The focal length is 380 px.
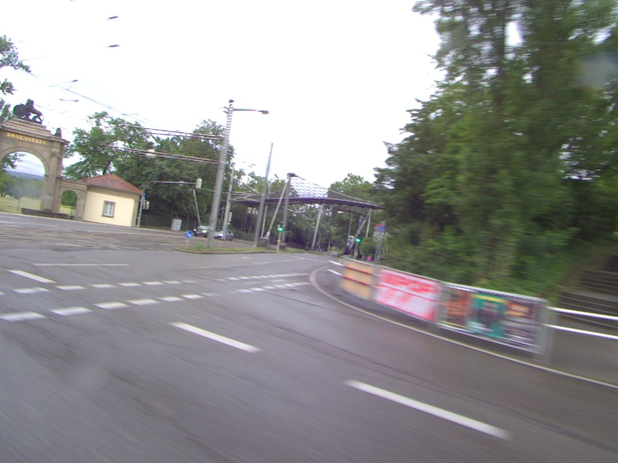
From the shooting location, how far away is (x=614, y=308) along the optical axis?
460 inches

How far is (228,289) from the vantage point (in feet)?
33.3

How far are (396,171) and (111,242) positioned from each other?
15.5 meters

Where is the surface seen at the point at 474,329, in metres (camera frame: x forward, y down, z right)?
(7.61, 1.89, 3.31)

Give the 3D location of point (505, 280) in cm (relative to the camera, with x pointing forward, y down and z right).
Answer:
(1314, 164, 679)

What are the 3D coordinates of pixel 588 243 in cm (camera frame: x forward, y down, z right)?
(1978, 59, 1450)

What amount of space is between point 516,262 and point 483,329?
7950 millimetres

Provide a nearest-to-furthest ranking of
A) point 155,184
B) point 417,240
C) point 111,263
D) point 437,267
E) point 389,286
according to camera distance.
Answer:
point 389,286
point 111,263
point 437,267
point 417,240
point 155,184

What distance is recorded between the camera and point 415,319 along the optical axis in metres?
9.22

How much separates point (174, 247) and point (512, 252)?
18.0 meters

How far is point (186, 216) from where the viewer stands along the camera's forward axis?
192 feet

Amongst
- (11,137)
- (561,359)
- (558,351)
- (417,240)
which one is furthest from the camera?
(11,137)

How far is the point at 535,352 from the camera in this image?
268 inches

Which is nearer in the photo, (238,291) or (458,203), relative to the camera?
(238,291)

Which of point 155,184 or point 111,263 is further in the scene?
point 155,184

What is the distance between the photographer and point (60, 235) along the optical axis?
1904cm

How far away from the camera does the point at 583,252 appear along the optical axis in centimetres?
1839

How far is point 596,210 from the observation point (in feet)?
67.1

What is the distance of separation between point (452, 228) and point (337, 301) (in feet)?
31.0

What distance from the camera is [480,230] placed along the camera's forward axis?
1389 centimetres

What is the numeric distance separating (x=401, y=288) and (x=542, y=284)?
7.88m

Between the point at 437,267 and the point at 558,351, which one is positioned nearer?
the point at 558,351

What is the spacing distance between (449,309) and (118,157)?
6044cm
